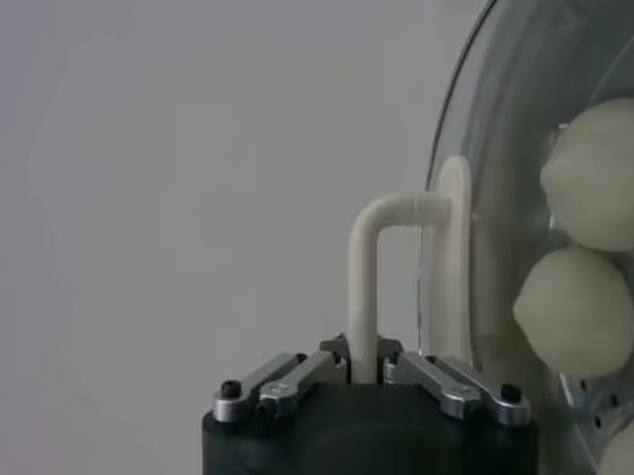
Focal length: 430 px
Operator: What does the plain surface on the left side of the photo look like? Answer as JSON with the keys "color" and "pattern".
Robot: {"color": "grey", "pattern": "plain"}
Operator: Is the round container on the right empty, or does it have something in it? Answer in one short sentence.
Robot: It has pale, rounded items in it.
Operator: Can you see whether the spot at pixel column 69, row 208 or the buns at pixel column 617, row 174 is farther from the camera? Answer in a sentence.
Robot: The spot at pixel column 69, row 208 is more distant.
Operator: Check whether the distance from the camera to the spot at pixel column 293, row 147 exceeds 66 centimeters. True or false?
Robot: false
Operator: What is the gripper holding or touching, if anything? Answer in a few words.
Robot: A white handle.
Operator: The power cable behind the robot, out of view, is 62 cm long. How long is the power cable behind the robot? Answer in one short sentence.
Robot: The power cable is 62 cm long.
